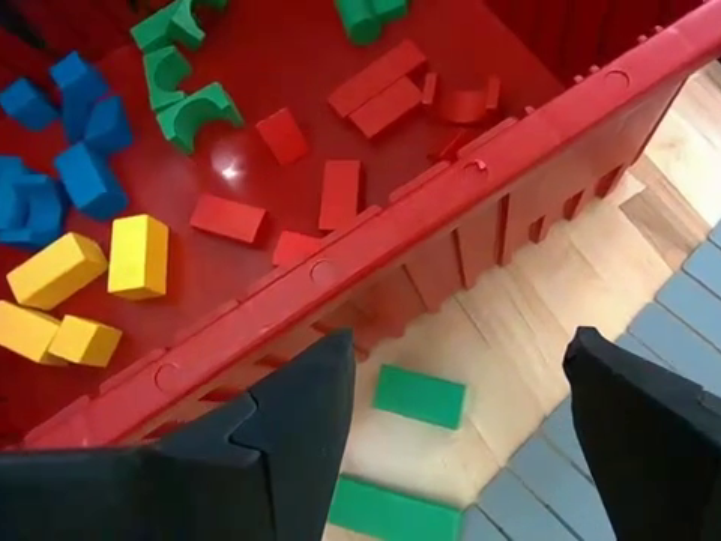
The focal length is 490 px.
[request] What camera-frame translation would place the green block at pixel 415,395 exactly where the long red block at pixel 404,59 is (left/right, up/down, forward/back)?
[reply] left 0.4 inches, up 10.7 inches, forward 3.0 inches
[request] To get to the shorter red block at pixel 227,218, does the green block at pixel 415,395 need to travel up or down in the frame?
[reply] up
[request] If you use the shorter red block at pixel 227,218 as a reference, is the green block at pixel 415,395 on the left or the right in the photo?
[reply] right
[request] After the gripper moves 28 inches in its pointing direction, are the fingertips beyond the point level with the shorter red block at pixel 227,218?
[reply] yes
